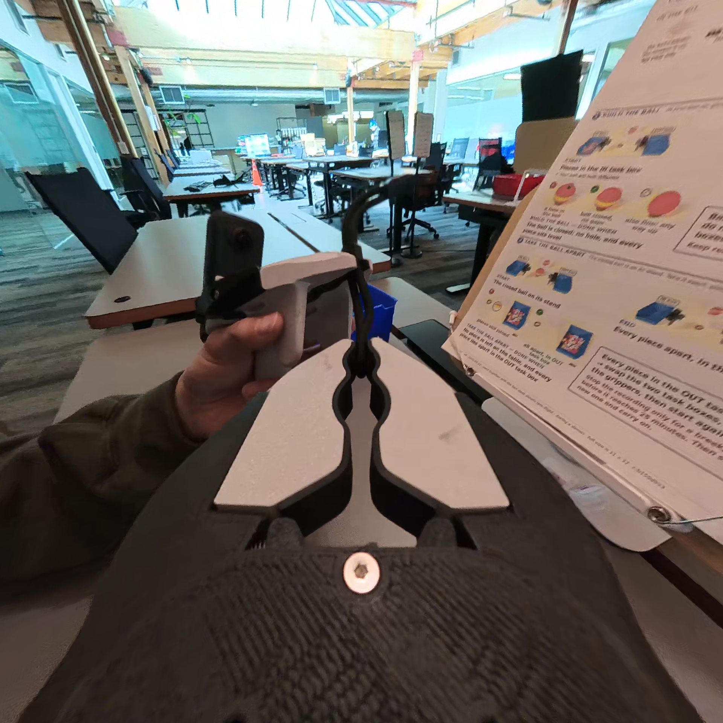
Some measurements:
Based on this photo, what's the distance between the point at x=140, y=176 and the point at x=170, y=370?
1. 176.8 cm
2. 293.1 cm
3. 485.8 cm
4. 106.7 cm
2
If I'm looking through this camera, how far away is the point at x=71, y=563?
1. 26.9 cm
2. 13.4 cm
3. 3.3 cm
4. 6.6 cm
1
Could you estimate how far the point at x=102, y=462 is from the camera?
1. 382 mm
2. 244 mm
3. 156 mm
2
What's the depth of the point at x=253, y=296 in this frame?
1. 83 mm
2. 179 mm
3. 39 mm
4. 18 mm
2
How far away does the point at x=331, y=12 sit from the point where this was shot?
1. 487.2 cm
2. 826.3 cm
1
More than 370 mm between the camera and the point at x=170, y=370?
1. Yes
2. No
1
